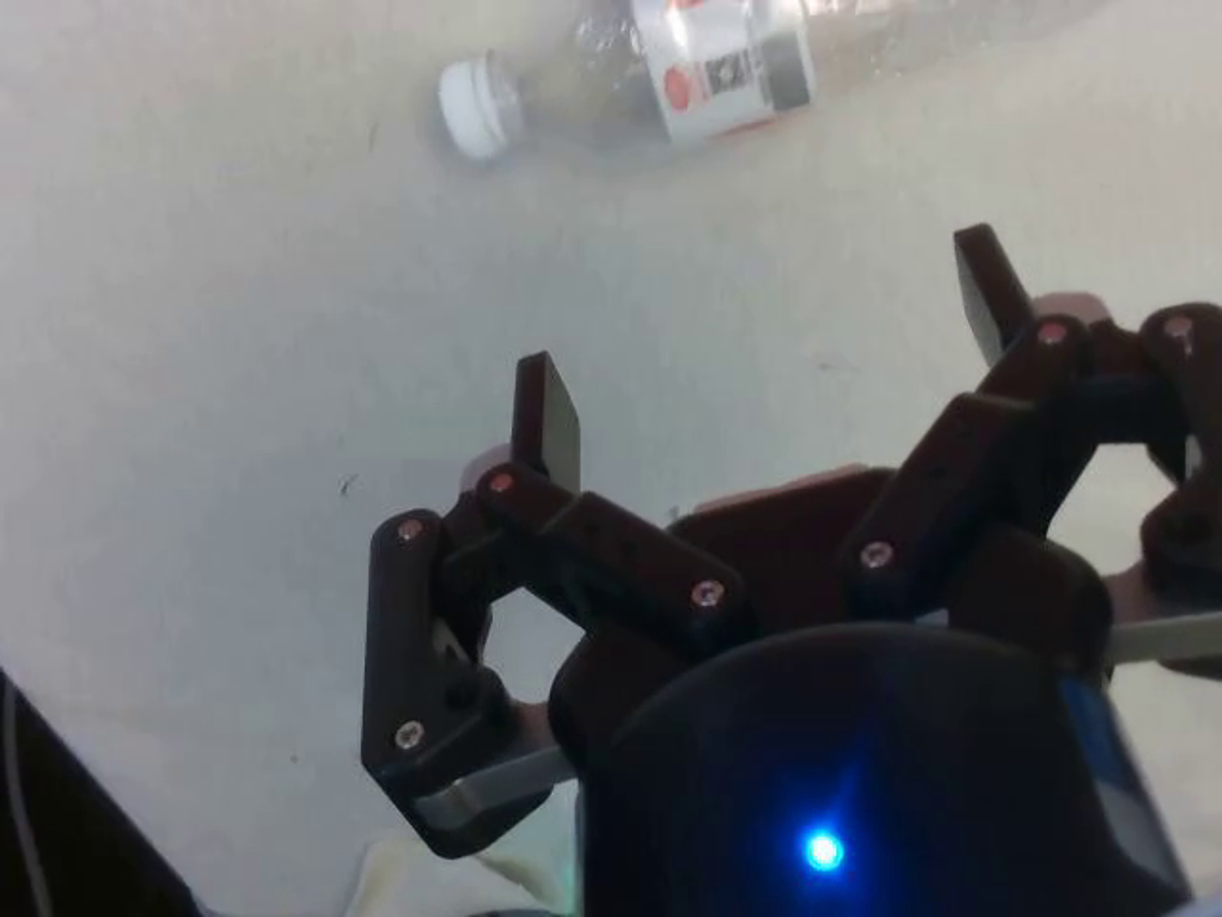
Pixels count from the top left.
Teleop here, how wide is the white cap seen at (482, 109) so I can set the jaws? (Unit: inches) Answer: 1.0 inches
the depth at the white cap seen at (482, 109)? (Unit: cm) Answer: 38.7 centimeters
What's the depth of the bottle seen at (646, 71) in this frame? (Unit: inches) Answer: 14.3 inches
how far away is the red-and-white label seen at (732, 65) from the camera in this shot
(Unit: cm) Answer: 35.8 centimeters
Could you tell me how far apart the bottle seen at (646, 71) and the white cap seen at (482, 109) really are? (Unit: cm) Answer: 5.9 centimeters
